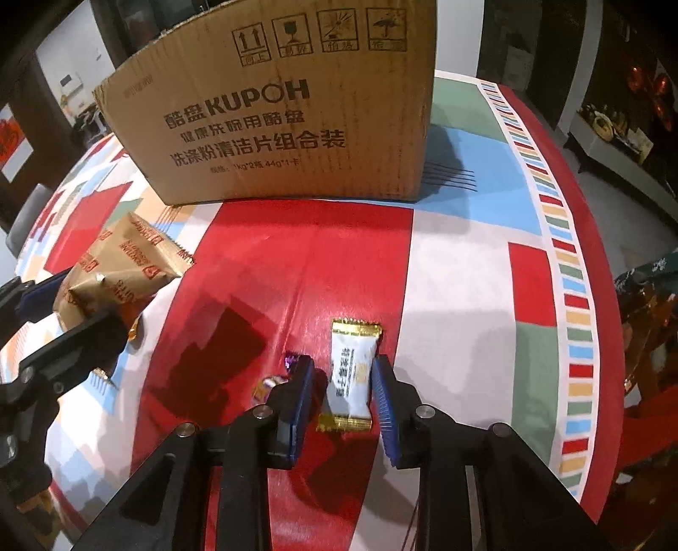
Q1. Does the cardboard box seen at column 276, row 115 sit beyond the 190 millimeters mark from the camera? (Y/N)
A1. N

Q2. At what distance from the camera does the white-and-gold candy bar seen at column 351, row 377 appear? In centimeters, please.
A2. Approximately 12.2 centimeters

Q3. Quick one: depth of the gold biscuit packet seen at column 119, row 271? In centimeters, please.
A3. Approximately 7.2 centimeters

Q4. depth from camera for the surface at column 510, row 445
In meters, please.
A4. Approximately 0.055 meters

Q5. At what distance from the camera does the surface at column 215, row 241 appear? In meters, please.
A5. Approximately 0.182 meters

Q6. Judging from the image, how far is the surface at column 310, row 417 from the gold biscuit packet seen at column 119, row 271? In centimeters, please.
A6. Approximately 11.2 centimeters

